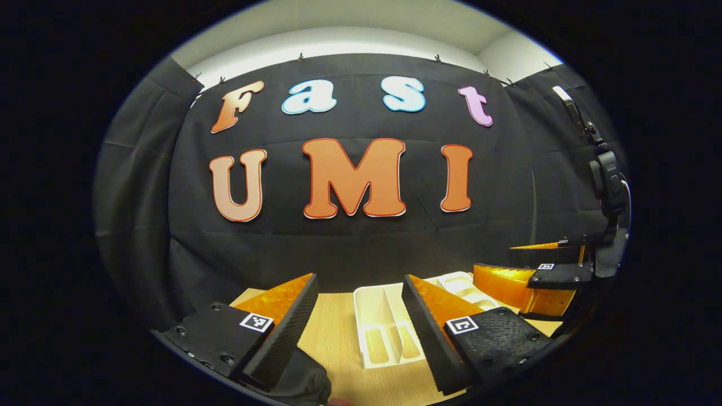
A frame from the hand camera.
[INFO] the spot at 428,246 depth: 0.70 metres.
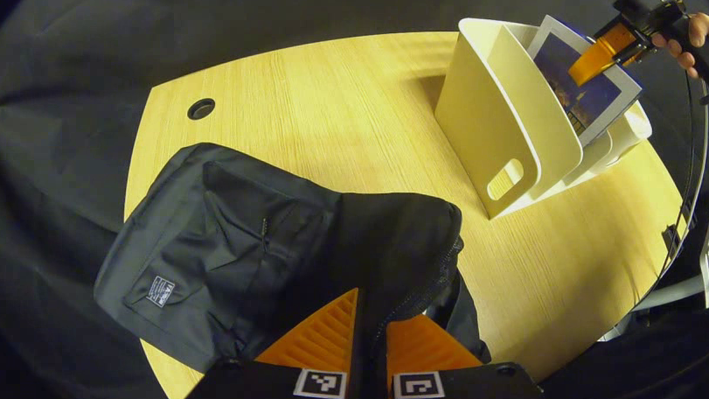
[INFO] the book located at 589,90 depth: 0.23 metres.
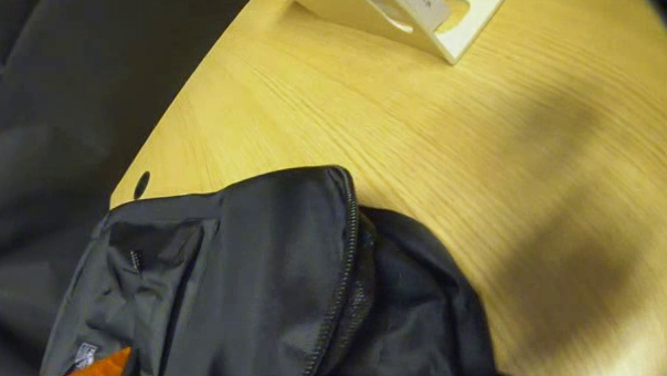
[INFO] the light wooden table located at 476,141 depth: 0.21 metres.
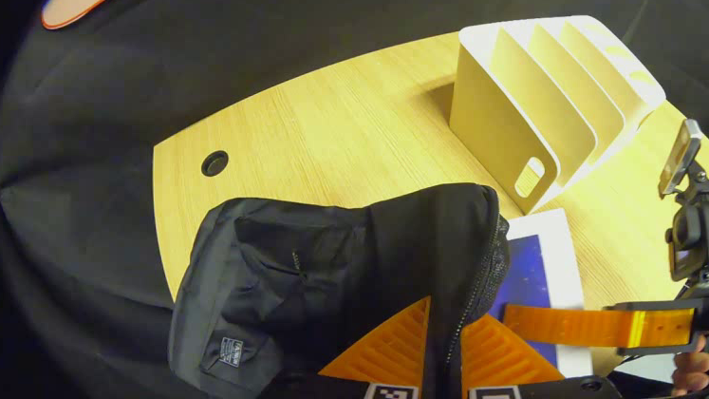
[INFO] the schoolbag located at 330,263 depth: 0.32 metres.
